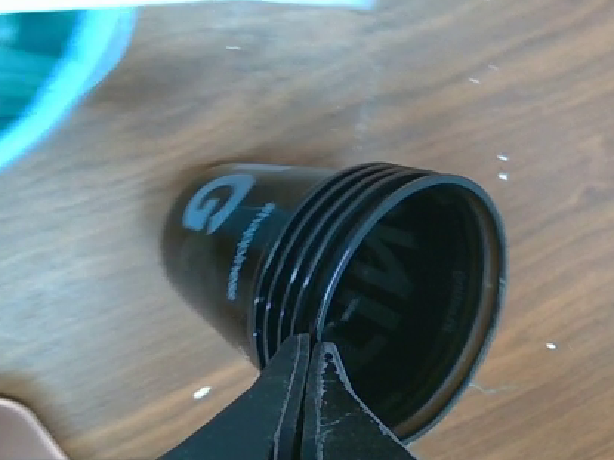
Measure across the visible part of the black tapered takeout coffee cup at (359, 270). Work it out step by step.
Actual size ~ 13.5 cm
Opposite edges: (190, 185), (490, 337)
Size in pixels = sqrt((490 - 190)**2 + (337 - 185)**2) = 336 px
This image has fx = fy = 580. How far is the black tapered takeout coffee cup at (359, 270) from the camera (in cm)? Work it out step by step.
Distance from the camera = focal length * actual size / size in pixels = 580 * 13.5 / 336 = 23.3 cm
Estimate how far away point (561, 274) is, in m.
0.345
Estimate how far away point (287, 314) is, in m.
0.154
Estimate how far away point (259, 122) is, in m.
0.259
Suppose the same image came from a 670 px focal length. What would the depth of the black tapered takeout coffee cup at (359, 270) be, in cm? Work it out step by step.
Distance from the camera = focal length * actual size / size in pixels = 670 * 13.5 / 336 = 26.9 cm
